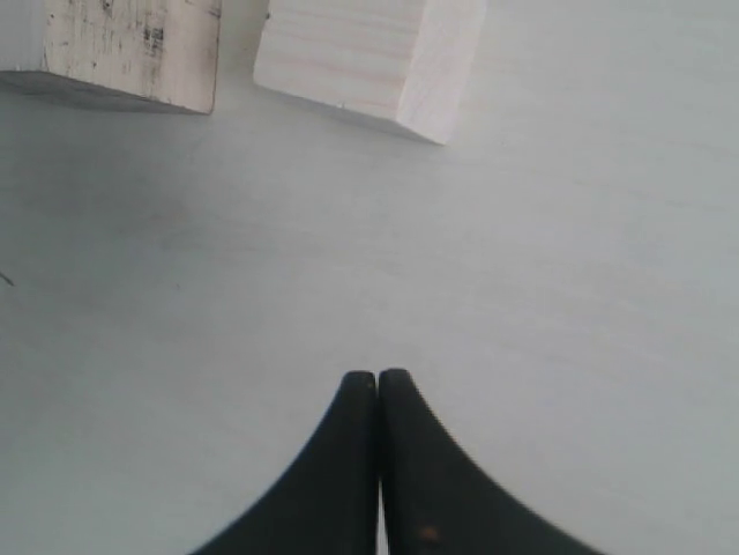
sensor-to-point column 698, row 413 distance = 172 millimetres
sensor-to-point column 510, row 453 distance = 196 millimetres
measured distance point column 510, row 453 to point column 534, row 229 = 77 millimetres
camera range to point column 103, row 191 = 270 millimetres
measured depth of point column 631, row 398 = 180 millimetres
spatial distance point column 729, row 223 to point column 588, row 318 = 48 millimetres
point column 534, row 229 z distance from camera = 189 millimetres
